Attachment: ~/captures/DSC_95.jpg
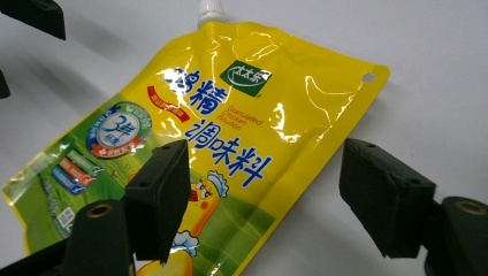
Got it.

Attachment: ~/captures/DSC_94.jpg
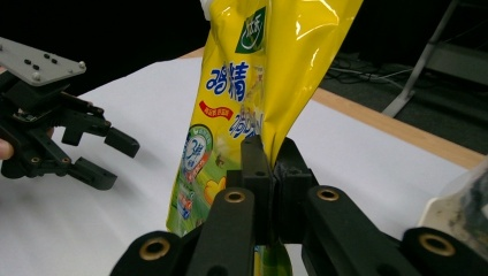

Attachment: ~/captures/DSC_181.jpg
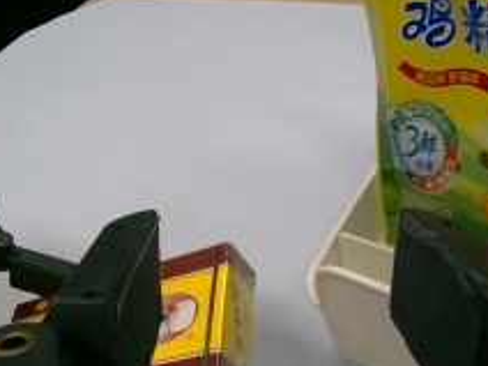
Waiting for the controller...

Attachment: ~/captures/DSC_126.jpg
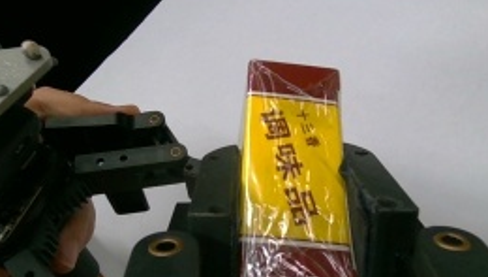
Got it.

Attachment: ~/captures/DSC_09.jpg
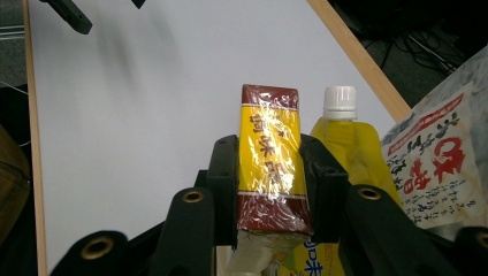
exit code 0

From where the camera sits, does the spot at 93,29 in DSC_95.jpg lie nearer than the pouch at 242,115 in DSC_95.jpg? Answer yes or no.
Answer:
No
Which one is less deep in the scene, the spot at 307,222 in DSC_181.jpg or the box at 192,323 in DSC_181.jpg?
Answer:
Looks like the box at 192,323 in DSC_181.jpg.
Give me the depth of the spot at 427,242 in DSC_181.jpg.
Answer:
8.7 centimetres.
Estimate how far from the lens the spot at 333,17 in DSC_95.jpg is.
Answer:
It's 18.5 centimetres away.
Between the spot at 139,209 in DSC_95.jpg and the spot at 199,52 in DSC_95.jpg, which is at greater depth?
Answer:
The spot at 199,52 in DSC_95.jpg sits farther back.
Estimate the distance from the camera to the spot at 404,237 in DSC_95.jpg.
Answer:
Looks like 6.8 centimetres.
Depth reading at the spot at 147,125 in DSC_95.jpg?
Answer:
Its depth is about 16.0 centimetres.
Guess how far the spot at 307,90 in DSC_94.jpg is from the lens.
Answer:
The camera is 8.6 centimetres from the spot at 307,90 in DSC_94.jpg.
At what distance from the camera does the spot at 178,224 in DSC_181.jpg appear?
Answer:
That's 34.4 centimetres.
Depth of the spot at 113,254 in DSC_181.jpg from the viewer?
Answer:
I'd say 7.9 centimetres.
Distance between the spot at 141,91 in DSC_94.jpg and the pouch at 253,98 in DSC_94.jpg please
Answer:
Best guess: 42.2 centimetres.
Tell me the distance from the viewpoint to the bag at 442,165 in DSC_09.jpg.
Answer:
Maybe 16.7 centimetres.
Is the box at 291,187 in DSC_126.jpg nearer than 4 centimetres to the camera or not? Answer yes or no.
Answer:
No
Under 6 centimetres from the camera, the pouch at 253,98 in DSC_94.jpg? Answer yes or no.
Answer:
No
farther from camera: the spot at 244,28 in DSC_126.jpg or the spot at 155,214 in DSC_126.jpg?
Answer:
The spot at 244,28 in DSC_126.jpg is further.
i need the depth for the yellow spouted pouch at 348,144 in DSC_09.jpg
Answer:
Its depth is about 14.8 centimetres.
